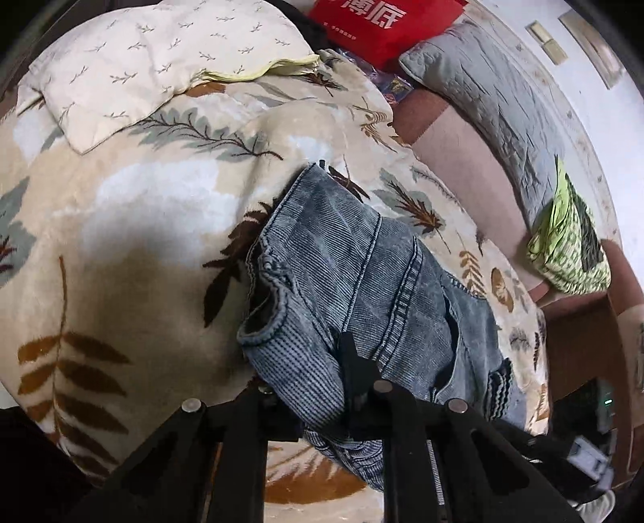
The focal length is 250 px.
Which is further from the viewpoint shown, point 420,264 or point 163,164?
point 420,264

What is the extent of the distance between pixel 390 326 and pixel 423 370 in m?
0.04

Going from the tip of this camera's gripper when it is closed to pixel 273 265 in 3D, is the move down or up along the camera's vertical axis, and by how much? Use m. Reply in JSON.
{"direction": "up", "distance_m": 0.040}

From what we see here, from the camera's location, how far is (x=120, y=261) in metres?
0.10

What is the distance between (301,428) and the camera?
0.07m

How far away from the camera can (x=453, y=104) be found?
1.473 ft

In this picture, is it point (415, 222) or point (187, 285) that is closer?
point (187, 285)

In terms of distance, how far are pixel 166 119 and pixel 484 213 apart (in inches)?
28.13

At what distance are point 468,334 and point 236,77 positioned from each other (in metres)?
0.43

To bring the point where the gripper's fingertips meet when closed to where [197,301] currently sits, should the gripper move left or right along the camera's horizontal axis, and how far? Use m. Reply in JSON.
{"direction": "left", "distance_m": 0.066}

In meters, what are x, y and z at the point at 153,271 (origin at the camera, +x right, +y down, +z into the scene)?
(-0.090, -0.003, 0.111)

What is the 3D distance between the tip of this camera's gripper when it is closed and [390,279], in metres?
0.06

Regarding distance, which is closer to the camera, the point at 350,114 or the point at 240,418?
the point at 240,418

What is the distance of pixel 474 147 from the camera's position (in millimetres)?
481

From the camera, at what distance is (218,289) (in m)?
0.13

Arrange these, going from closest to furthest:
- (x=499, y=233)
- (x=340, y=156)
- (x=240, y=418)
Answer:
(x=240, y=418)
(x=340, y=156)
(x=499, y=233)

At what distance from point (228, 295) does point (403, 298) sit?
0.361 ft

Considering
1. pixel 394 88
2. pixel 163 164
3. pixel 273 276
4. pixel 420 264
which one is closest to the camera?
pixel 273 276

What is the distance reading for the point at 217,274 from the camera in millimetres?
133

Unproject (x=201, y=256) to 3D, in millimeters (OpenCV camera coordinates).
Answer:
(-69, -12, 131)

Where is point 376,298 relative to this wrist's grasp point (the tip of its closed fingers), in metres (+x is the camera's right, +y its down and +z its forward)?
(0.035, -0.021, 0.020)

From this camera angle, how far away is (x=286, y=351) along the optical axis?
8.1cm

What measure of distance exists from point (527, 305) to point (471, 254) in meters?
0.40

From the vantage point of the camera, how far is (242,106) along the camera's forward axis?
0.22 m

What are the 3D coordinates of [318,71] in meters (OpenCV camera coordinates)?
(-0.004, -0.445, 0.398)

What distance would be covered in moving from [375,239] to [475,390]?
0.21 meters

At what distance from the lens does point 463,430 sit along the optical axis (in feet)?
0.17
